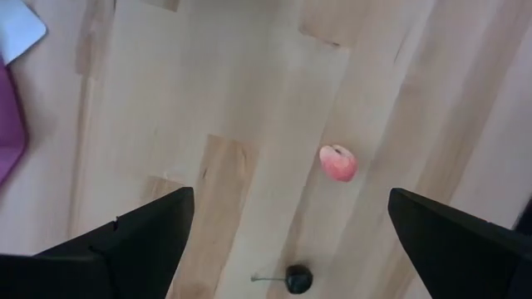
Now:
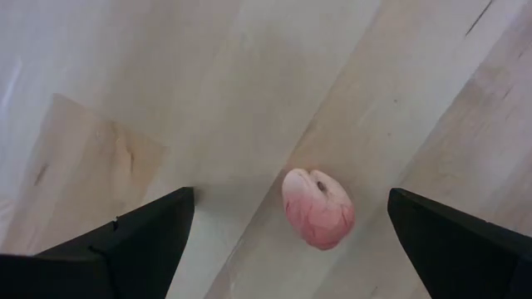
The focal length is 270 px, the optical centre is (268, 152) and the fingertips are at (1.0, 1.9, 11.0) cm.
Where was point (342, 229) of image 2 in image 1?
[351, 168]
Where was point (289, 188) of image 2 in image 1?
[323, 155]
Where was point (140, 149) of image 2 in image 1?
[248, 151]
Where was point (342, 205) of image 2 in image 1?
[349, 157]
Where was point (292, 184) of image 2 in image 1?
[324, 154]
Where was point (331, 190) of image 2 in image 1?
[342, 152]
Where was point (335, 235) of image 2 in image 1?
[349, 171]
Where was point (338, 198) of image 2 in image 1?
[347, 154]
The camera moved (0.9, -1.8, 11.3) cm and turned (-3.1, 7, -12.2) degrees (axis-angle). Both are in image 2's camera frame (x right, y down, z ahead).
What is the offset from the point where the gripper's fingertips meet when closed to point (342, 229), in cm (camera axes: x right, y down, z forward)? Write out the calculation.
In image 1: (351, 168)
Lens distortion: small
With the camera's turn undone = (351, 168) rotated by (3.1, -7, 12.2) degrees = (313, 166)
Parallax in y = 166 − 229 = -63 px
Pixels from centre = 166 − 152 = 14 px
Depth = (focal length × move down − pixels from centre × move ahead) / parallax = (270 × (-1.8) − 14 × 11.3) / (-63) = (-486 − 158.2) / (-63) = -644.2 / (-63) = 10.2 cm
Right of the camera = (x − centre x) × depth / focal length = (342 − 268) × 10.2 / 270 = 2.8 cm
Down from the camera = (y − centre y) × depth / focal length = (229 − 152) × 10.2 / 270 = 2.9 cm
Offset = (right, down, depth) − fingertips = (2.8, 2.9, 10.2) − (1.0, 1.9, 11.0) = (1.8, 1.0, -0.8) cm
Would closing now pinch that exact spot? yes
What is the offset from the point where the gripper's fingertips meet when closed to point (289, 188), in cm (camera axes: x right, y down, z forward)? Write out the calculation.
In image 1: (323, 155)
Lens distortion: small
With the camera's turn undone = (323, 155) rotated by (3.1, -7, 12.2) degrees = (289, 148)
Parallax in y = 148 − 188 = -40 px
Pixels from centre = 148 − 152 = -4 px
Depth = (focal length × move down − pixels from centre × move ahead) / parallax = (270 × (-1.8) − (-4) × 11.3) / (-40) = (-486 − (-45.2)) / (-40) = -440.8 / (-40) = 11.0 cm
Right of the camera = (x − centre x) × depth / focal length = (289 − 268) × 11.0 / 270 = 0.9 cm
Down from the camera = (y − centre y) × depth / focal length = (188 − 152) × 11.0 / 270 = 1.5 cm
Offset = (right, down, depth) − fingertips = (0.9, 1.5, 11.0) − (1.0, 1.9, 11.0) = (-0.1, -0.4, 0.0) cm
Would closing now pinch that exact spot? yes
